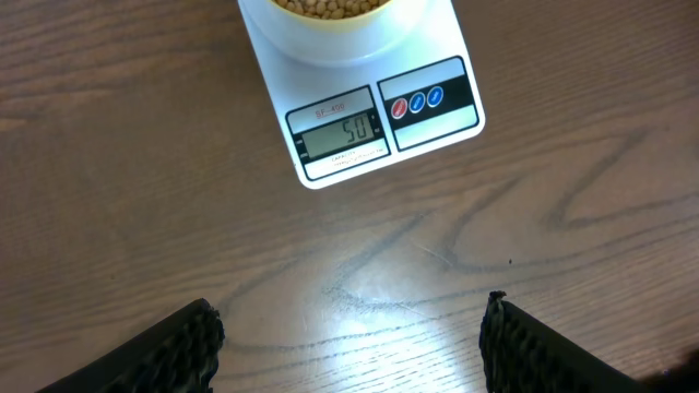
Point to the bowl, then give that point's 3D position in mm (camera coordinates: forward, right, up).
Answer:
(327, 22), at (204, -15, 101)

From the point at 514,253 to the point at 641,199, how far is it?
4.56 inches

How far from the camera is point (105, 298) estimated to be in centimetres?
29.0

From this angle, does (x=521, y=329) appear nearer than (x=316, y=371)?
Yes

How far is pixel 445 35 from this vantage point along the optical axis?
0.265 m

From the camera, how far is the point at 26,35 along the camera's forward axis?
0.284 meters

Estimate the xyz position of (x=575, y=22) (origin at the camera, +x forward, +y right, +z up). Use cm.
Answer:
(28.7, 18.3, 14.3)

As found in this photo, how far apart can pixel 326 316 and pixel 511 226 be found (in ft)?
0.558

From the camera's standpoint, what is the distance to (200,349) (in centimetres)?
9.0

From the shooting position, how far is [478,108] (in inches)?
10.72

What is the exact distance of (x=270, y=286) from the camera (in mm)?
291

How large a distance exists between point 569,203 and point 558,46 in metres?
0.129

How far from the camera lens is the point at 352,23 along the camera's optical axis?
0.212m

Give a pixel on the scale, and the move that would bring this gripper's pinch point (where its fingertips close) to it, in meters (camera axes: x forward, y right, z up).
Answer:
(371, 120), offset (0.174, 0.016, 0.092)

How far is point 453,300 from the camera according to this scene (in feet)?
0.961

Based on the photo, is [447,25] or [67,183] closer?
[447,25]

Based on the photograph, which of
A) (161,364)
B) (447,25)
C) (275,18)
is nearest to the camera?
(161,364)

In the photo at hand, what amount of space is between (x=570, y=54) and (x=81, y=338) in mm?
467

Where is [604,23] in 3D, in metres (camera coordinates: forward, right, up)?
(0.288, 0.207, 0.143)
